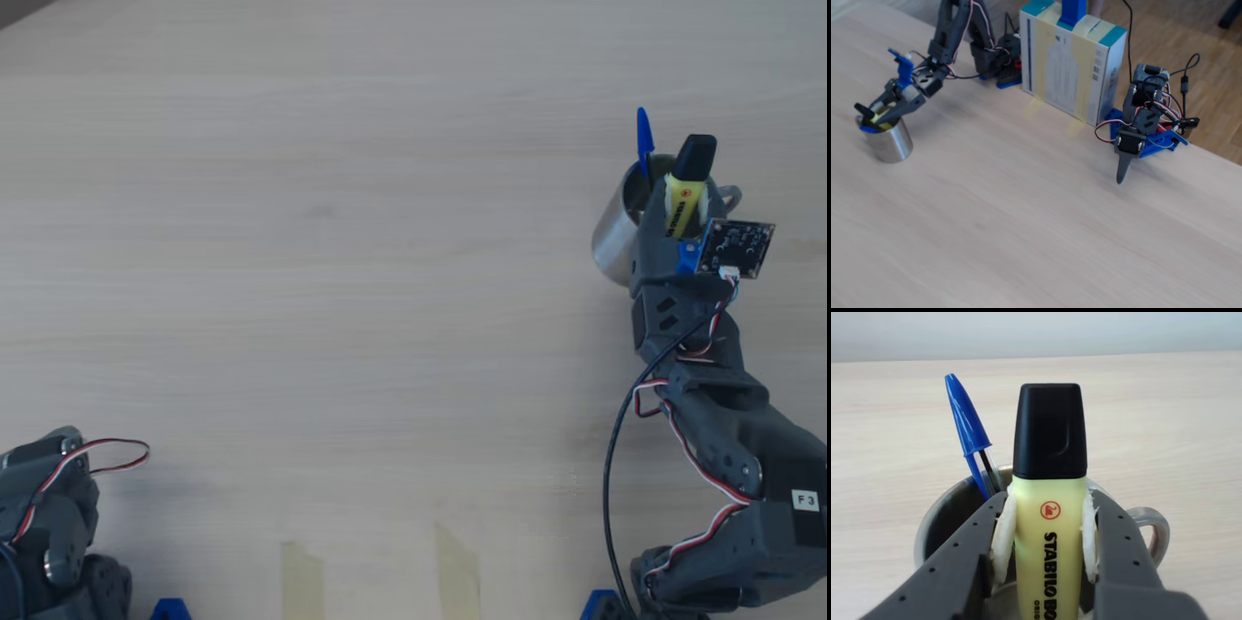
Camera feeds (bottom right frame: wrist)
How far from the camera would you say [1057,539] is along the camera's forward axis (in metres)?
0.105

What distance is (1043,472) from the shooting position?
9.9cm

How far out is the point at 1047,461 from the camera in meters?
0.099

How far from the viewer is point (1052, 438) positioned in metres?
0.098

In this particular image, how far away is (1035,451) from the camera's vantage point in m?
0.099
